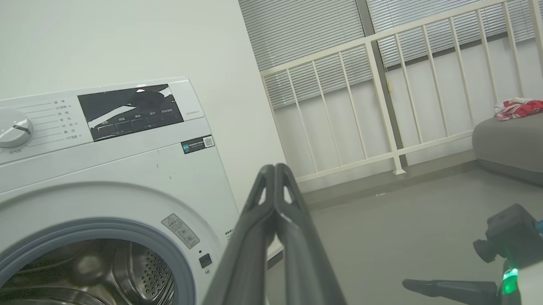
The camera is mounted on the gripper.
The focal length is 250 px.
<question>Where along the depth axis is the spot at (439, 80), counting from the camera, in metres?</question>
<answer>1.497 metres from the camera.</answer>
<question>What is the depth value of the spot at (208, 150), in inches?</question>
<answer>20.1 inches, roughly.</answer>
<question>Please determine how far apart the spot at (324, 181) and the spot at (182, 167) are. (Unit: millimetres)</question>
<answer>Somewhere around 1592 millimetres.</answer>
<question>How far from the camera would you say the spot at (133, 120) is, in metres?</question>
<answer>The camera is 0.444 metres from the spot at (133, 120).</answer>
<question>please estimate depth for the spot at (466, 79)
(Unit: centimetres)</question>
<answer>Around 142.1 centimetres.</answer>
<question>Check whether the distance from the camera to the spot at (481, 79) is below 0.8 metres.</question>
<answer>no</answer>
